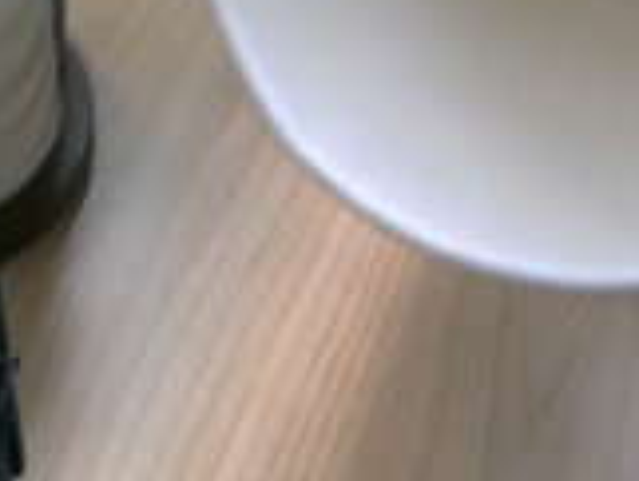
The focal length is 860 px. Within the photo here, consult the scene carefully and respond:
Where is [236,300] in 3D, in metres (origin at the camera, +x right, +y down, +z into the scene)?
(-0.022, 0.016, 0.233)

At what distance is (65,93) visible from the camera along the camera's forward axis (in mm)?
244

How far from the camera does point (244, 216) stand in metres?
0.247

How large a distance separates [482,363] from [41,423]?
11.6cm

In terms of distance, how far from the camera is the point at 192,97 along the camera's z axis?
0.268m

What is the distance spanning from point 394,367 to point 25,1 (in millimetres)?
126

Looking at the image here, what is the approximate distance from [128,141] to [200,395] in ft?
0.267

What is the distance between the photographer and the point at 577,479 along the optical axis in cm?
22.3

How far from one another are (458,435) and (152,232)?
9.9 cm

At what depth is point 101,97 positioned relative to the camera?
0.261 meters

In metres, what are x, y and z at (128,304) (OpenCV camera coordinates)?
(-0.049, 0.017, 0.226)

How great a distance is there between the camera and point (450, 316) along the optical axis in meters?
0.243

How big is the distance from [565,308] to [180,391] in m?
0.115

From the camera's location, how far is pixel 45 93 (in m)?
0.218

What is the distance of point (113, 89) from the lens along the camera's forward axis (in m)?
0.264

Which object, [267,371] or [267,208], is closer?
[267,371]

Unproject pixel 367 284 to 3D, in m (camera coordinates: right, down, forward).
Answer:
(0.014, 0.013, 0.243)

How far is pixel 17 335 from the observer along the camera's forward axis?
0.215m

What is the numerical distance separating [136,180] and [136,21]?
62 millimetres
